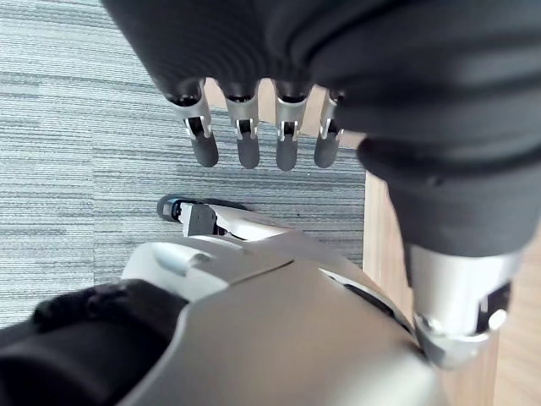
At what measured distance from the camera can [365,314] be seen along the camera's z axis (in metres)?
0.074

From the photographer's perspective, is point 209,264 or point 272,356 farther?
point 209,264

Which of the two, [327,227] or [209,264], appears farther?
[327,227]

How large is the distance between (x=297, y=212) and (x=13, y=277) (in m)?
0.561

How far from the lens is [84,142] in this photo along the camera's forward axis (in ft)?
1.611

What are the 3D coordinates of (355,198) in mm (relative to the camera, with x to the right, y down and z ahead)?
(189, -29, 626)

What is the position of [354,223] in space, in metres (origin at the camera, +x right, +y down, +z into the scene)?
(0.187, 0.033, 0.627)

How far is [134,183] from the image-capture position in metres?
0.513

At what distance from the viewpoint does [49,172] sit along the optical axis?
18.88 inches

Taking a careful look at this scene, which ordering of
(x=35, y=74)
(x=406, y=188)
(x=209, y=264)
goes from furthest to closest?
(x=35, y=74), (x=209, y=264), (x=406, y=188)

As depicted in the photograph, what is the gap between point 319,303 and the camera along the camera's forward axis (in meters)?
0.071

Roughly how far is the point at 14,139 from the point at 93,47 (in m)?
0.225

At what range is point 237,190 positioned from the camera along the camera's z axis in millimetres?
561

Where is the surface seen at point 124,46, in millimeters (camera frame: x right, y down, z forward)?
(-301, -321, 502)

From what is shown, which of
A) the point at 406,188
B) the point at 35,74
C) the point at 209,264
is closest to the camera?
the point at 406,188

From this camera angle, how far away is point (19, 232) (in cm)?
47.0

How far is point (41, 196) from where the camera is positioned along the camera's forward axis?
18.81 inches

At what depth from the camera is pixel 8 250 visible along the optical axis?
1.532ft

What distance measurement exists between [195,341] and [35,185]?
0.614 meters

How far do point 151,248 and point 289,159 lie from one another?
0.112 metres

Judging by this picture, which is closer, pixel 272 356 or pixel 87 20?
pixel 272 356

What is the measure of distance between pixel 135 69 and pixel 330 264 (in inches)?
23.25

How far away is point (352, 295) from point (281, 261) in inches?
0.97
